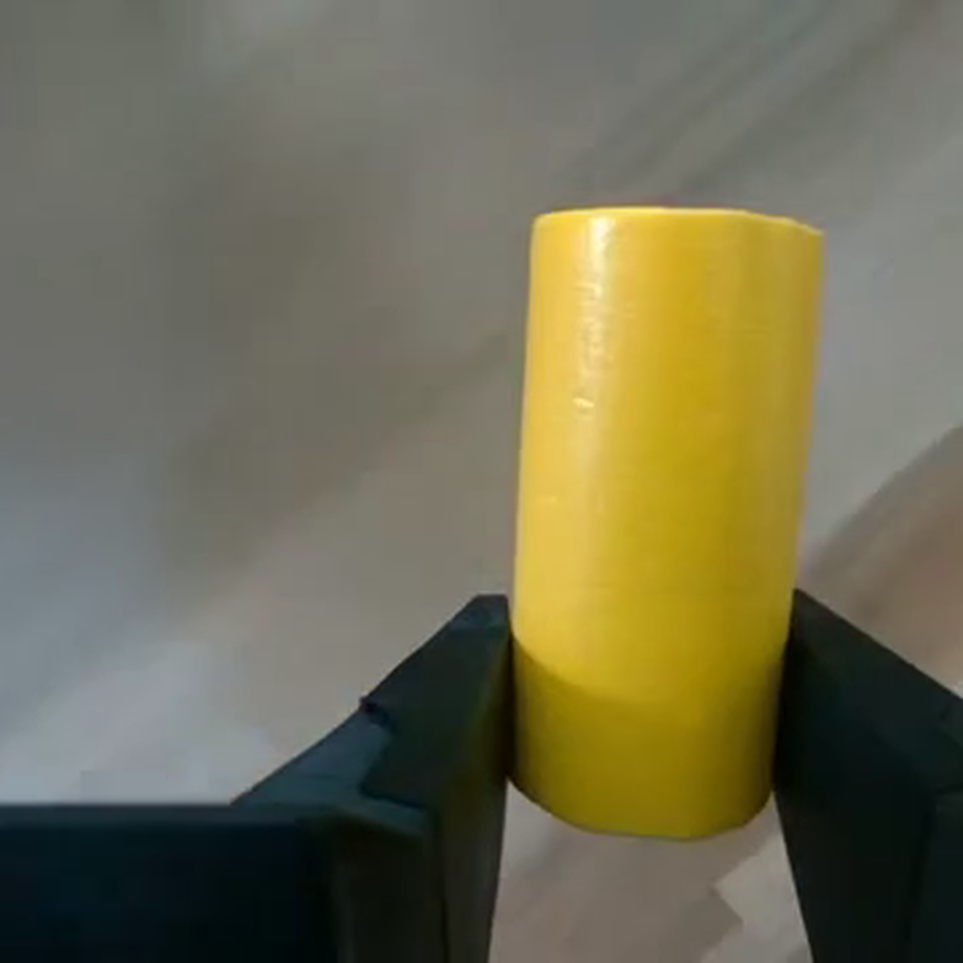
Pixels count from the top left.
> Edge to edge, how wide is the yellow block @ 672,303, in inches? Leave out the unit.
1.1
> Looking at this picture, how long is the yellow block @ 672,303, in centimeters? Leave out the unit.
5.9
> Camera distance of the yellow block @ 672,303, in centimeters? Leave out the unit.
7.9
